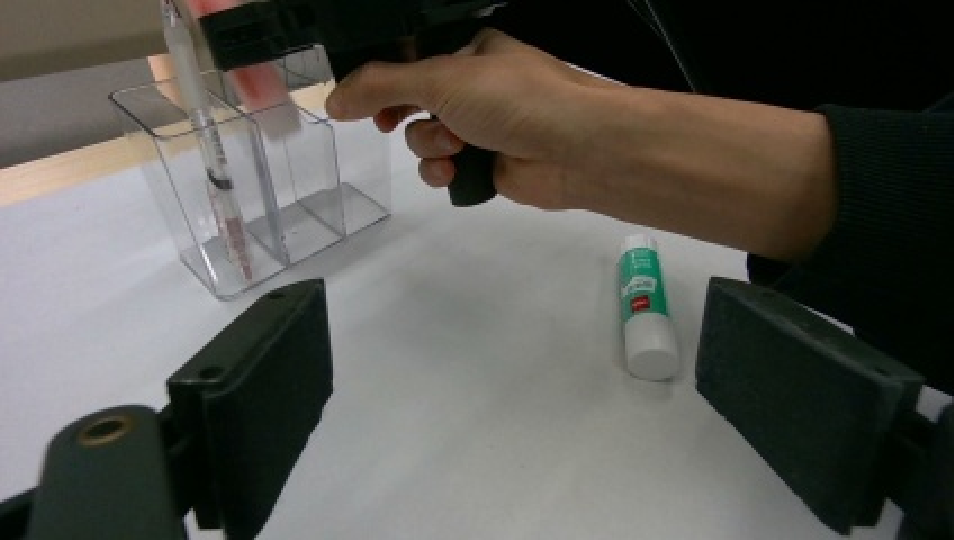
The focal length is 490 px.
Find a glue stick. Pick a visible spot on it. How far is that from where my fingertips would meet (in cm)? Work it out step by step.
Where the fingertips would meet: at (518, 302), depth ≈ 11.4 cm
Glue stick: at (646, 322), depth ≈ 25.5 cm
Ahead = object depth - fingertip depth = 25.5 - 11.4 = 14.1 cm
Right of the fingertips ≈ 7.9 cm
Down from the fingertips ≈ 2.0 cm
Straight-line distance = √(ahead² + right² + down²) = √(14.1² + 7.9² + 2.0²) = 16.3 cm
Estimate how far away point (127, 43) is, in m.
1.370
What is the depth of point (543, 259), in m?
0.325
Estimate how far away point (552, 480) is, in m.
0.213
